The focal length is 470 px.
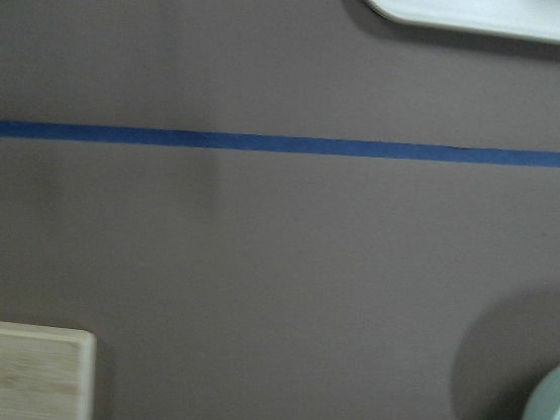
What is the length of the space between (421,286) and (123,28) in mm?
249

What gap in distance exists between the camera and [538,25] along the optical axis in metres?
0.301

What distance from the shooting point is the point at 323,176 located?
30.2 cm

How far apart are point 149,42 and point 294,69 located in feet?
0.297

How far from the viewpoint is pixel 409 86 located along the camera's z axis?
302 mm

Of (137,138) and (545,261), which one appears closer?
(137,138)

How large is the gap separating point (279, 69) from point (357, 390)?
215mm

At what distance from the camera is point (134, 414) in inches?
11.85

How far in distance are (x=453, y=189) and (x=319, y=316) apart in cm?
12.1

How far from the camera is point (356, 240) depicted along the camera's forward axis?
30.6 centimetres

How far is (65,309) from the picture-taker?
0.294m

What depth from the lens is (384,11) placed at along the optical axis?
0.965 feet

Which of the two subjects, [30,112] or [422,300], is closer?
[30,112]

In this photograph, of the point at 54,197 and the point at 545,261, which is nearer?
the point at 54,197

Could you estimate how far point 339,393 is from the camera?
31.0 centimetres

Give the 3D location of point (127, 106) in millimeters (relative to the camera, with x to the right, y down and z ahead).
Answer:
(-94, -64, 290)

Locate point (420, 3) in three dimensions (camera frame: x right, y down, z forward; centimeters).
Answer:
(8.7, -12.9, 29.5)

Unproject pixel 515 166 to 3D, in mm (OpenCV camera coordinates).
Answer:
(154, -29, 311)

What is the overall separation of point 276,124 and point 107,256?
0.443 ft

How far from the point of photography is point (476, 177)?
0.309 metres

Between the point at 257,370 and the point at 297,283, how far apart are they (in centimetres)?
6.3
